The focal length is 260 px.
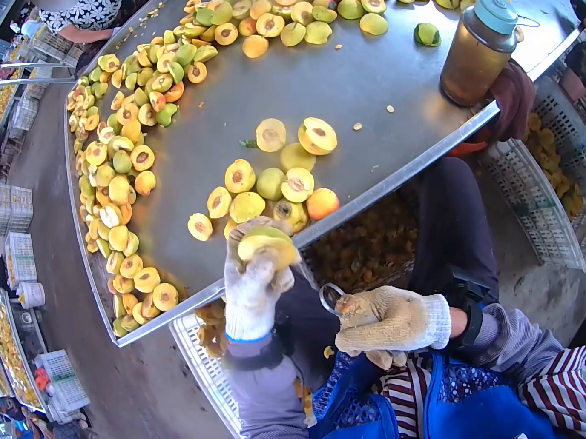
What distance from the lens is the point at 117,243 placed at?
54.6 cm

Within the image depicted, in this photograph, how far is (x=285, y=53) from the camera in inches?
20.27

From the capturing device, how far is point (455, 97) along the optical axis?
39.4 centimetres

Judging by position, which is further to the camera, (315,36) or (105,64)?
(105,64)

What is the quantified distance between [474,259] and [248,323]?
0.35m

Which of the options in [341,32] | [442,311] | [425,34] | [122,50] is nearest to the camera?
[442,311]

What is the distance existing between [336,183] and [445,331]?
32.2 cm

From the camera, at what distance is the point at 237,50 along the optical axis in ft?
1.82

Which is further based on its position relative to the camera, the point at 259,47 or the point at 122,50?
the point at 122,50

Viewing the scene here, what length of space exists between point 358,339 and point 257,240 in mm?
141

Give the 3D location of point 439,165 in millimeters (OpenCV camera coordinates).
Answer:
(258, -91, 400)

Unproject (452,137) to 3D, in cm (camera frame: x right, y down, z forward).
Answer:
(27.2, -13.4, 36.5)

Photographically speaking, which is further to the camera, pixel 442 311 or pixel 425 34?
pixel 425 34

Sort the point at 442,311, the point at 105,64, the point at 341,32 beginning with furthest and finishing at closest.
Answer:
the point at 105,64, the point at 341,32, the point at 442,311

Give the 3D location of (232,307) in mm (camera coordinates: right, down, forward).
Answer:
(-68, 100, 279)

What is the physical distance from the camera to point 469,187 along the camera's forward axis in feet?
1.16

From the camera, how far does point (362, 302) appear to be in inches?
9.09

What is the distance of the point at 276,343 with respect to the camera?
0.33 m

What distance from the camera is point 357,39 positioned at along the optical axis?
47.2 centimetres

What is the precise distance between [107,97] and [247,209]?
817 mm

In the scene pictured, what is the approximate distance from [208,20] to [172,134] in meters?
0.33

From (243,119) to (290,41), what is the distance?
21.6cm

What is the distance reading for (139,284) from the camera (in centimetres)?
51.3
